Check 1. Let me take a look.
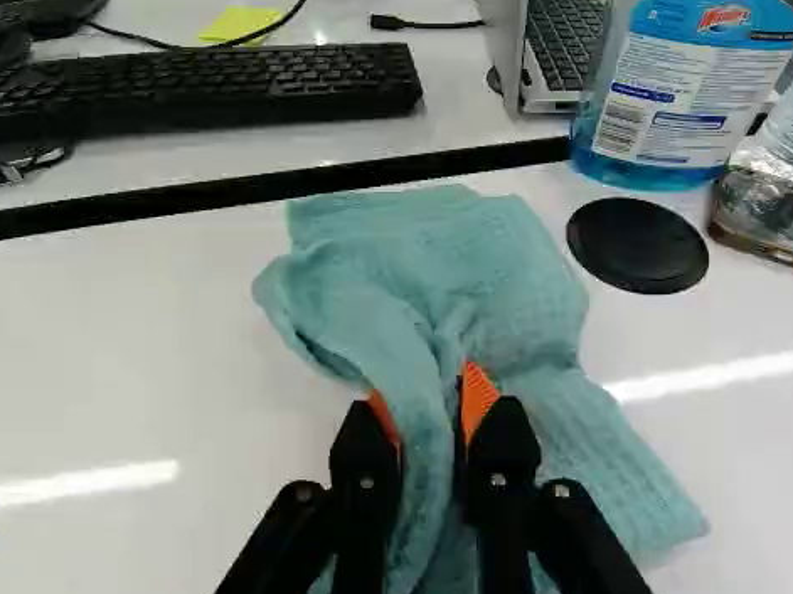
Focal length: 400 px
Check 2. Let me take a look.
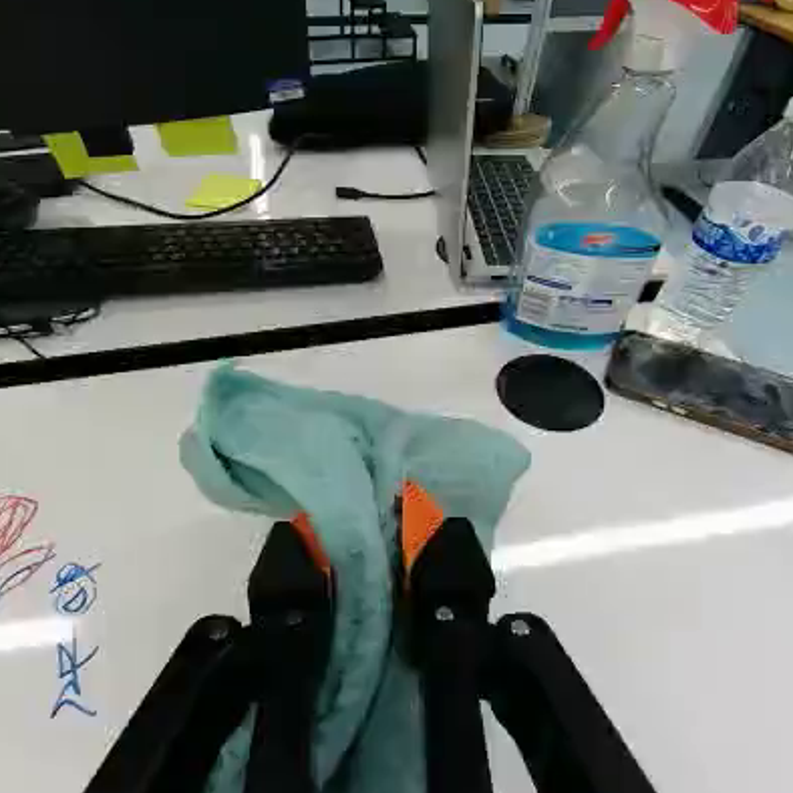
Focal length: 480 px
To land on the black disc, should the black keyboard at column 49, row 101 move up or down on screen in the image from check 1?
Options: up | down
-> down
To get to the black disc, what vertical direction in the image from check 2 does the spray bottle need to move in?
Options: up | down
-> down
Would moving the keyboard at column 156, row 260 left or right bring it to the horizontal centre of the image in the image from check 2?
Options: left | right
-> right
